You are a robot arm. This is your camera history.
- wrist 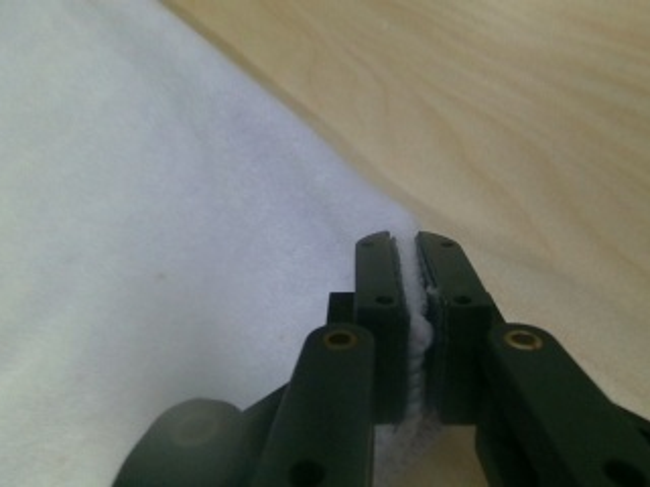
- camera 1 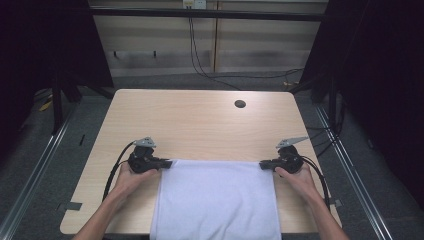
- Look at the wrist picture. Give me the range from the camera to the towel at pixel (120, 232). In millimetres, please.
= 160
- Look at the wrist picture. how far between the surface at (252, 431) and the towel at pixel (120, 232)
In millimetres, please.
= 123
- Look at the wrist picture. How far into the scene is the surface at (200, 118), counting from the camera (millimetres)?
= 173
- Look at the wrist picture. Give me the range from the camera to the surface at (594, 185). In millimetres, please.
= 127
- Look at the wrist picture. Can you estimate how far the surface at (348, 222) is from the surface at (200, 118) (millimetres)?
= 82
